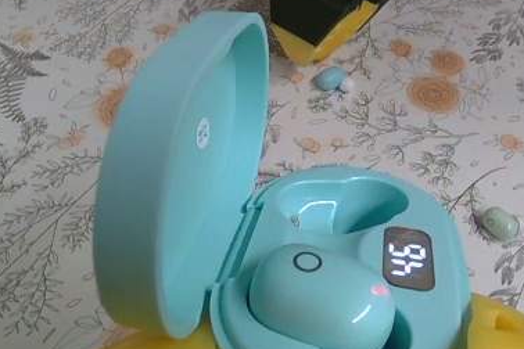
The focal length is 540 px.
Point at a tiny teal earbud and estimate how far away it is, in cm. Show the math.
Location: (316, 297)
Edges: (259, 267), (388, 333)
Size in the image = √((388 − 259)² + (333 − 267)²) = 145 px
Physical size ≈ 2.0 cm
Depth = focal length × physical size ÷ size in the image = 540 × 2.0 ÷ 145 = 7.4 cm
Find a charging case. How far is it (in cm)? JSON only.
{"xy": [183, 230], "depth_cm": 8.3}
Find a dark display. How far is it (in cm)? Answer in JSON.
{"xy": [409, 269], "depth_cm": 8.7}
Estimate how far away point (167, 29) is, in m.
0.44
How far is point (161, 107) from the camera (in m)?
0.06
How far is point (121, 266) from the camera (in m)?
0.06
